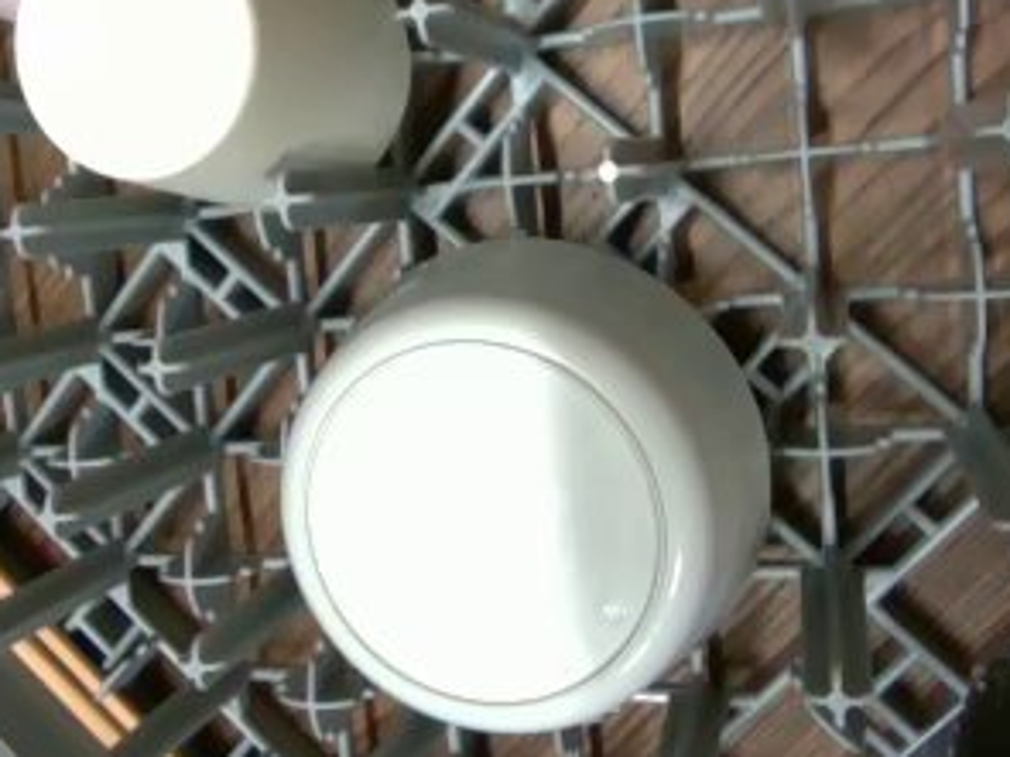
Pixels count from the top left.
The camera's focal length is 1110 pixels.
quick one: does the whitish bowl @ [515, 501] move right or left to get to the small white cup @ [207, 39]? Format: JSON
=> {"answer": "left"}
Check this for me: is the whitish bowl @ [515, 501] narrower than 18 cm? Format: JSON
=> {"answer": true}
